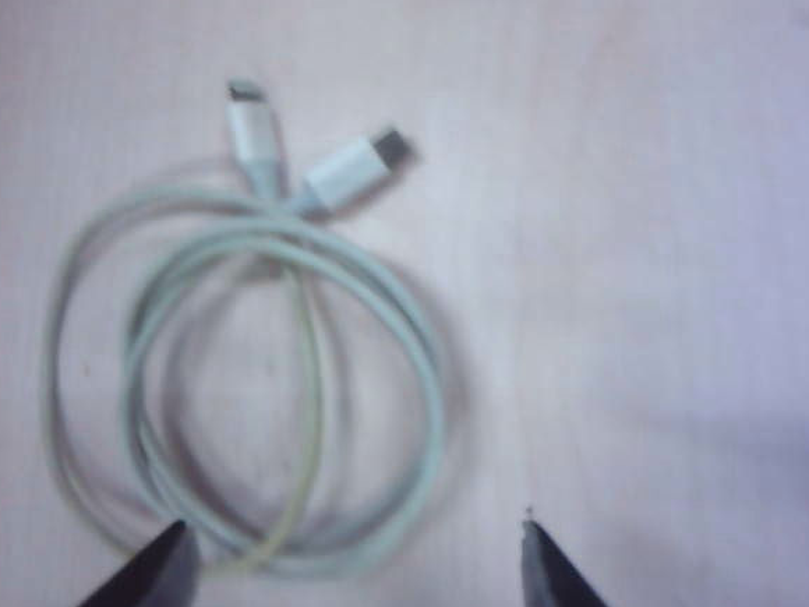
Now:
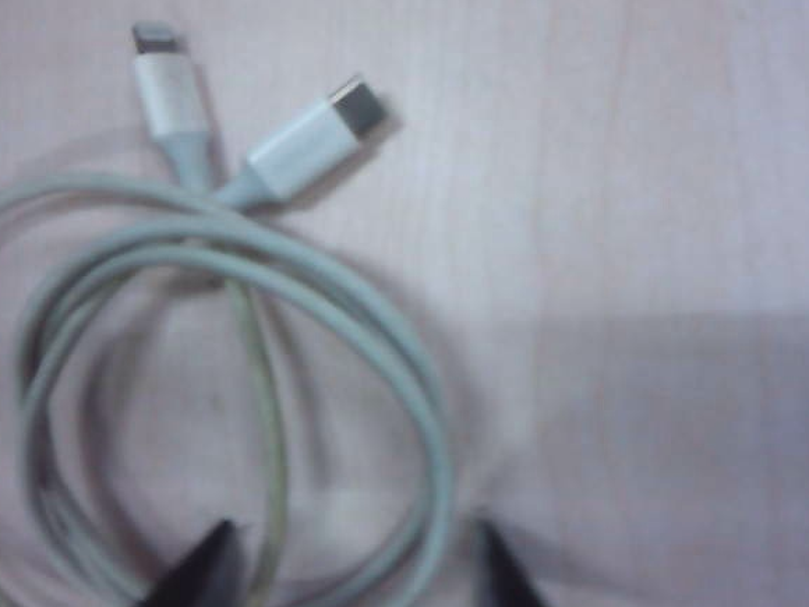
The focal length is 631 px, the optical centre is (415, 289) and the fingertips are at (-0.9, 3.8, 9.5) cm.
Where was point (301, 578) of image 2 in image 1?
[327, 506]
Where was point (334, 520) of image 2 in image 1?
[354, 462]
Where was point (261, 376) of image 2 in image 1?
[307, 342]
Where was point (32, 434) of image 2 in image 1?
[131, 384]
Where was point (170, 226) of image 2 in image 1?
[248, 224]
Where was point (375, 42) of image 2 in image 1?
[404, 99]
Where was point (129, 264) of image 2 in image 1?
[215, 252]
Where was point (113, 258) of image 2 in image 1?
[204, 248]
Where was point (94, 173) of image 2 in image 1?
[191, 186]
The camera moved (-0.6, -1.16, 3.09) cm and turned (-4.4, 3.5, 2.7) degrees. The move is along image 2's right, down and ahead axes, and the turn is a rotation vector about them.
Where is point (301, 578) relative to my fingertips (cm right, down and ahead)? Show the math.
In image 1: (327, 506)
Lens distortion: small
Corrected for the turn = (327, 506) rotated by (4.4, -3.5, -2.7) degrees = (299, 460)
Parallax in y = 460 - 578 = -118 px
Pixels from centre = 460 - 289 = 171 px
Depth = (focal length * move down - pixels from centre * move ahead) / parallax = (631 * (-1.16) - 171 * 3.09) / (-118) = (-731.96 - 528.39) / (-118) = -1260.35 / (-118) = 10.7 cm
Right of the camera = (x - centre x) * depth / focal length = (301 - 415) * 10.7 / 631 = -1.9 cm
Down from the camera = (y - centre y) * depth / focal length = (578 - 289) * 10.7 / 631 = 4.9 cm
Offset = (right, down, depth) - fingertips = (-1.9, 4.9, 10.7) - (-0.9, 3.8, 9.5) = (-1.0, 1.1, 1.2) cm
Between the fingers? maybe
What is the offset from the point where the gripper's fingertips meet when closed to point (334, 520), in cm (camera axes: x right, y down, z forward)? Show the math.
In image 1: (354, 462)
Lens distortion: small
Corrected for the turn = (354, 462) rotated by (4.4, -3.5, -2.7) degrees = (323, 415)
Parallax in y = 415 - 520 = -105 px
Pixels from centre = 415 - 289 = 126 px
Depth = (focal length * move down - pixels from centre * move ahead) / parallax = (631 * (-1.16) - 126 * 3.09) / (-105) = (-731.96 - 389.34) / (-105) = -1121.3 / (-105) = 10.7 cm
Right of the camera = (x - centre x) * depth / focal length = (334 - 415) * 10.7 / 631 = -1.4 cm
Down from the camera = (y - centre y) * depth / focal length = (520 - 289) * 10.7 / 631 = 3.9 cm
Offset = (right, down, depth) - fingertips = (-1.4, 3.9, 10.7) - (-0.9, 3.8, 9.5) = (-0.5, 0.1, 1.2) cm
Between the fingers? maybe
